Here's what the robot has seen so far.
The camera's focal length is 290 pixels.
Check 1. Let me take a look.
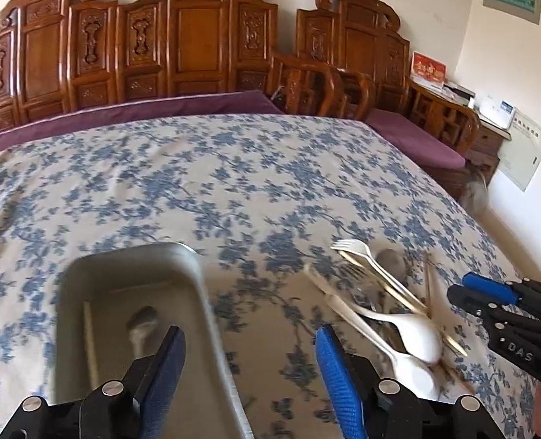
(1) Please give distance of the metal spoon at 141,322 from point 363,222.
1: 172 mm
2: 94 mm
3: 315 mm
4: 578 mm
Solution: 3
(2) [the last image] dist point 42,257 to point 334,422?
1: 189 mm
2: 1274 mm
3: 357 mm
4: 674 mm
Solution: 3
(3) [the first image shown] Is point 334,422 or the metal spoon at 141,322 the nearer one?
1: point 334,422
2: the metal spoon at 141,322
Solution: 1
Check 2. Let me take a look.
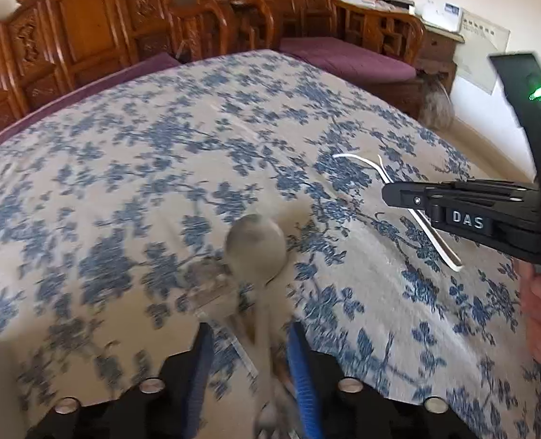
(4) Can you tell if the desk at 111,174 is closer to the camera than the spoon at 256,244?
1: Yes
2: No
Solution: 2
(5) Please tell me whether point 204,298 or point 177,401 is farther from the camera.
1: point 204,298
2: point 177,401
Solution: 1
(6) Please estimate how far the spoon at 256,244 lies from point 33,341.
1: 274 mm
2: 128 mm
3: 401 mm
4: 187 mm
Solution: 4
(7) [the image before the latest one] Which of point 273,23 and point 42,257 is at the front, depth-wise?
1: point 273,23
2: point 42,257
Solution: 2
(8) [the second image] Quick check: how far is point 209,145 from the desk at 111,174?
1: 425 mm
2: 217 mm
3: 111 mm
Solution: 3
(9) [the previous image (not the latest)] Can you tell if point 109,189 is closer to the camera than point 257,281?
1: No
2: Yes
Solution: 1
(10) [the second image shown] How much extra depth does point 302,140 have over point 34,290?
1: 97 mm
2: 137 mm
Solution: 2
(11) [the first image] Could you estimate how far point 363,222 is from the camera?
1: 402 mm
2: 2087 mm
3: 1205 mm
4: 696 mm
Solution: 1
